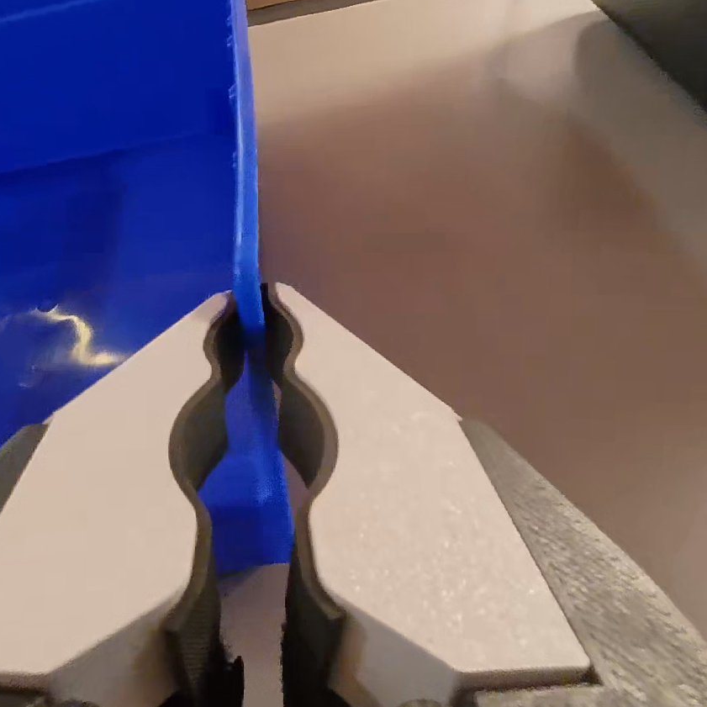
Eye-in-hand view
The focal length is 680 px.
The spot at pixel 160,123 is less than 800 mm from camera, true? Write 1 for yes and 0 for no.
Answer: 1
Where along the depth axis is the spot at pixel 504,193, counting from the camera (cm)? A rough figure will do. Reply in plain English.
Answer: Seen from the camera, the spot at pixel 504,193 lies at a depth of 31 cm.
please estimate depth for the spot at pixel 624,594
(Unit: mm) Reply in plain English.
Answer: The spot at pixel 624,594 is at a depth of 76 mm.
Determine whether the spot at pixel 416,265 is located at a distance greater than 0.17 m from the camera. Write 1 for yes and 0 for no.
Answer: 1
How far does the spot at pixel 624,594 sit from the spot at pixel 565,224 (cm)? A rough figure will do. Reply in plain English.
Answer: distance from the spot at pixel 565,224 to the spot at pixel 624,594 is roughly 23 cm
